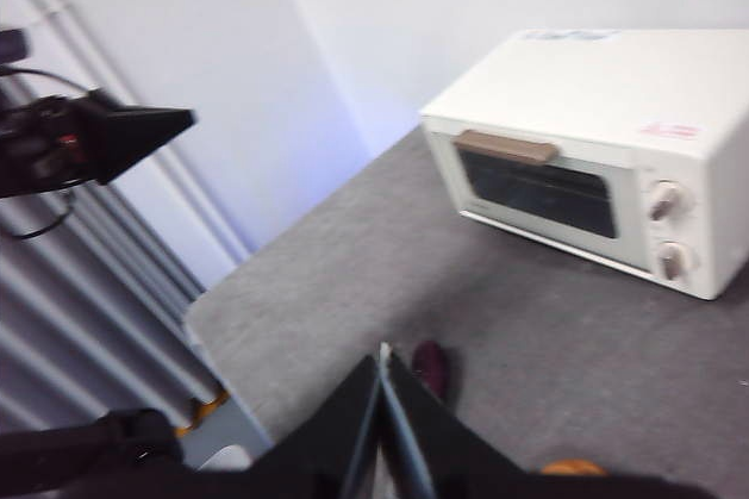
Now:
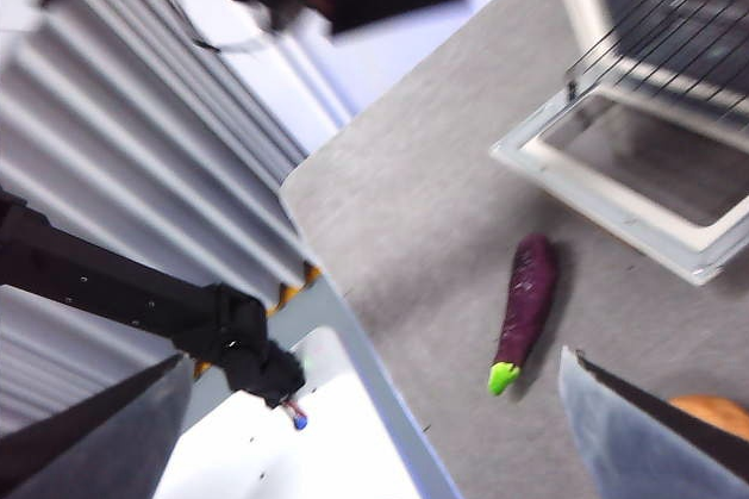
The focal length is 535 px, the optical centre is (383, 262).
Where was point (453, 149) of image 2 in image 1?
[352, 274]
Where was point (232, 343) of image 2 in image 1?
[144, 454]
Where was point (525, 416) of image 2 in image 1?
out of view
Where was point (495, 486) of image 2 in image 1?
out of view
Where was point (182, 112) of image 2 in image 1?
[75, 246]
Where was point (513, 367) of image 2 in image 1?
hidden
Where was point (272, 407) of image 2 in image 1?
out of view
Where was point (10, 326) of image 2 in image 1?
out of view
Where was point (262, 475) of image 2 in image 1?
out of view
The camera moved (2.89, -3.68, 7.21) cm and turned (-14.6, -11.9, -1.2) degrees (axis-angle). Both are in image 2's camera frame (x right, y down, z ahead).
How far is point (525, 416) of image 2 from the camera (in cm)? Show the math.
Match in image 1: out of view, so can't triangulate
Depth: about 47.5 cm
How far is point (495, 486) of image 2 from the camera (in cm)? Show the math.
Match in image 1: out of view, so can't triangulate
Depth: about 45.5 cm
